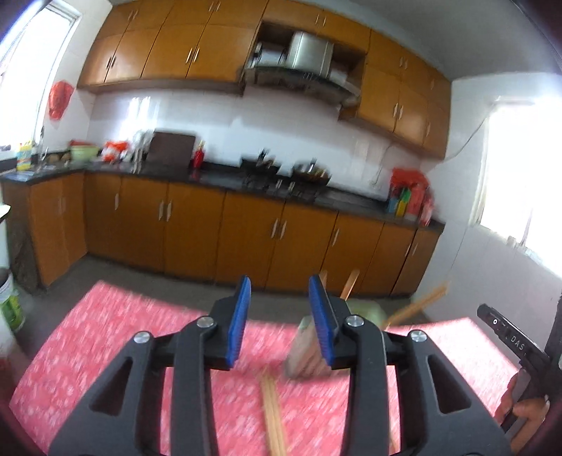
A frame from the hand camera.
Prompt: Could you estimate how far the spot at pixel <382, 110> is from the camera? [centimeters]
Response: 144.8

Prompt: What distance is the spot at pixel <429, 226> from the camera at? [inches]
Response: 65.3

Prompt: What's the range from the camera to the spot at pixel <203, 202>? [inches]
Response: 51.2

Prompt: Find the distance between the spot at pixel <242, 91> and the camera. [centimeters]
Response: 151.1

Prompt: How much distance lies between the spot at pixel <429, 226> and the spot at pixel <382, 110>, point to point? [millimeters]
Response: 1116

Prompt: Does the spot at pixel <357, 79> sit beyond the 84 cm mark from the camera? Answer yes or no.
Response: Yes

